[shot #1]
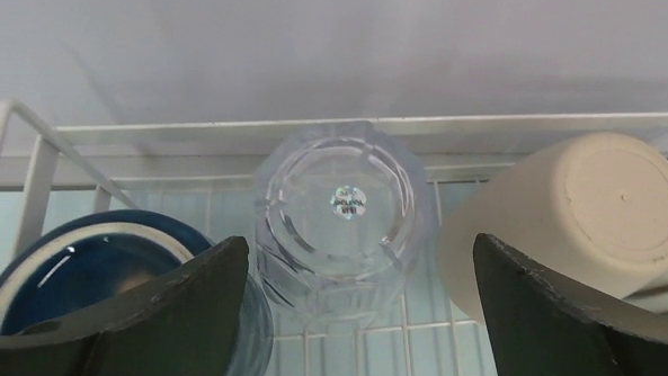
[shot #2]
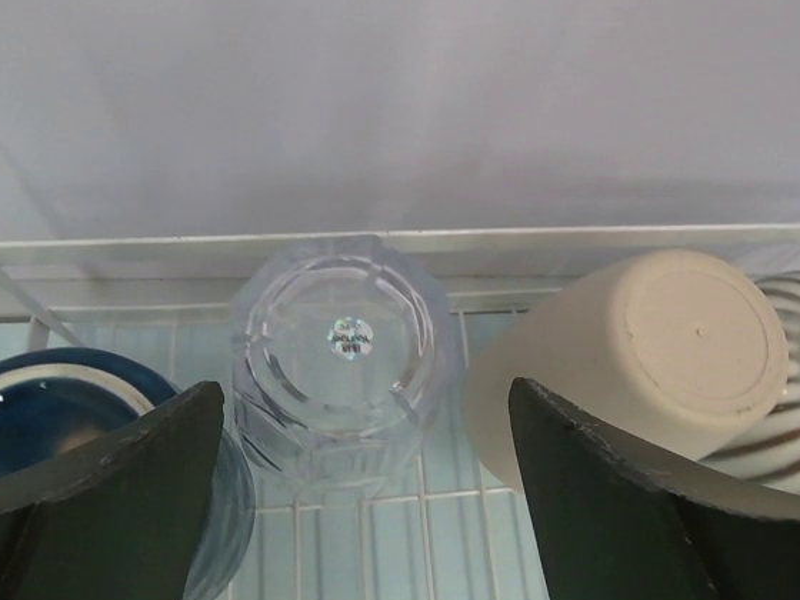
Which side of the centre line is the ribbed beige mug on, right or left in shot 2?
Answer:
right
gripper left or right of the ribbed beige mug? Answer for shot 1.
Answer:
left
